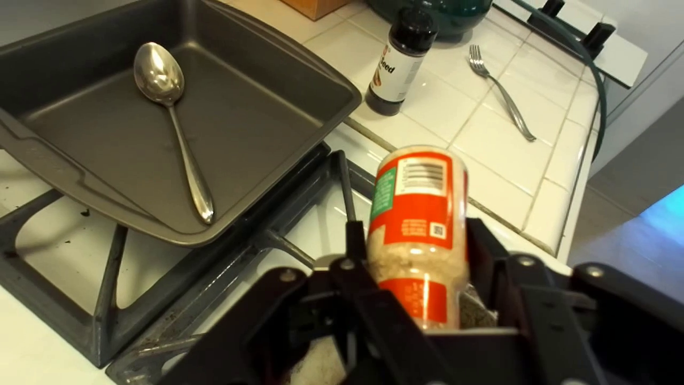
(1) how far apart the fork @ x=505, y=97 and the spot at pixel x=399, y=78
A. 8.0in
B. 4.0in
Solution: A
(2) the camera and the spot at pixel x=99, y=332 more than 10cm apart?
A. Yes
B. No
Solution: A
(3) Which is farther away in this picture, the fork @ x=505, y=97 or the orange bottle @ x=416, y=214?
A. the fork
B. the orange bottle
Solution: A
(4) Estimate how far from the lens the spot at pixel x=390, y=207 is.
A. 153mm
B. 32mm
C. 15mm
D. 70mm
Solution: A
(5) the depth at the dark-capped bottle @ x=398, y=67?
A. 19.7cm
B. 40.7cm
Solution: B
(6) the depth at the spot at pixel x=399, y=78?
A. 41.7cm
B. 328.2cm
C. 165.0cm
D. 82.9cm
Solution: A
